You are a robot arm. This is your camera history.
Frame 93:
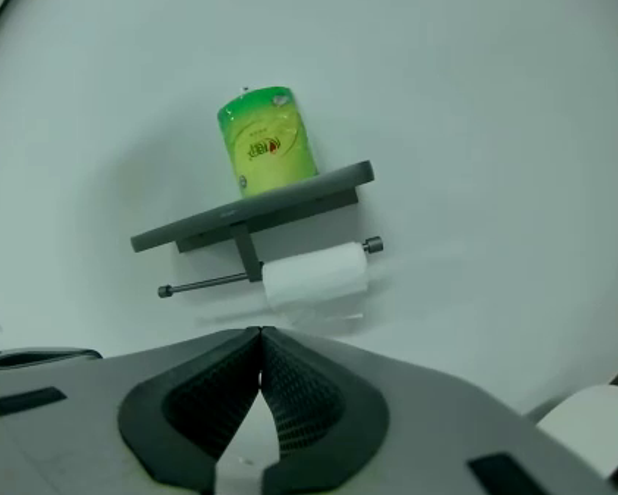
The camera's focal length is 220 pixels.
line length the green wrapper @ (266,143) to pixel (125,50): 38 cm.
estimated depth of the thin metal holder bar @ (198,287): 25 cm.
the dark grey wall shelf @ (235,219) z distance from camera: 21 cm.
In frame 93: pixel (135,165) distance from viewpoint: 28 cm.
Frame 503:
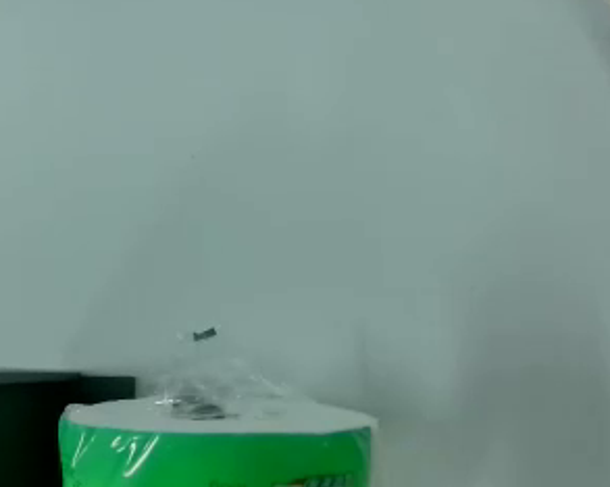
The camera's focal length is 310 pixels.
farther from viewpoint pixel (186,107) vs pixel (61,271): Pixel (186,107).
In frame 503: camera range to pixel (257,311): 16 cm.
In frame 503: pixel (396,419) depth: 16 cm.
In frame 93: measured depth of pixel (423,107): 26 cm.
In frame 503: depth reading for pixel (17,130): 16 cm.
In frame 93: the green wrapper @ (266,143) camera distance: 19 cm.
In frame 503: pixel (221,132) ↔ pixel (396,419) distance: 19 cm.
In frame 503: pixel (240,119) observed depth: 19 cm.
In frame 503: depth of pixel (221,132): 19 cm.
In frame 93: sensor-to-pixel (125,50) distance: 21 cm.
